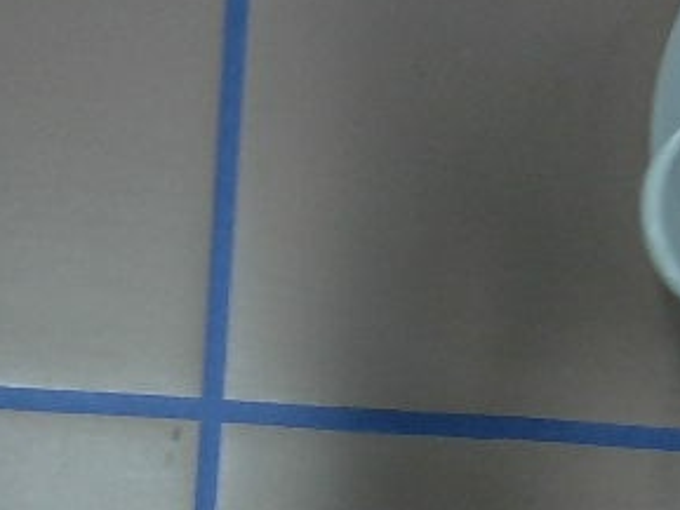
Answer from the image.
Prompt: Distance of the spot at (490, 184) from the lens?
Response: Around 47.2cm

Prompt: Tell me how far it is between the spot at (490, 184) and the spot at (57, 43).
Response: Around 19.3cm

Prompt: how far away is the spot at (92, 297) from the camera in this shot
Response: Around 47.0cm

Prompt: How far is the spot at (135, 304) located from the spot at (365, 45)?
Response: Around 14.8cm

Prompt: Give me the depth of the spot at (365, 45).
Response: Around 47.2cm

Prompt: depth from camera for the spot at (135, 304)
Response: Around 47.0cm

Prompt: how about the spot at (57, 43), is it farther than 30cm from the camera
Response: Yes

